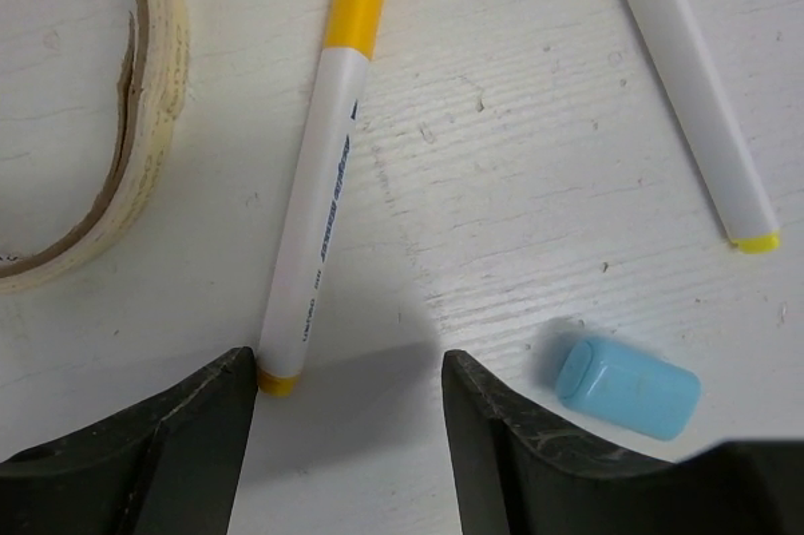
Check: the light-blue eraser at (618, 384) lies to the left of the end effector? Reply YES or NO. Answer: NO
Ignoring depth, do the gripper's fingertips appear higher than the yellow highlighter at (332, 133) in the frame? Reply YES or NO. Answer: NO
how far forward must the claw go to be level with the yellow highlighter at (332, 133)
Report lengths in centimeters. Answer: 4.0 centimeters
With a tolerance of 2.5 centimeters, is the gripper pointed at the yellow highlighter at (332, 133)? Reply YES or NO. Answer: NO
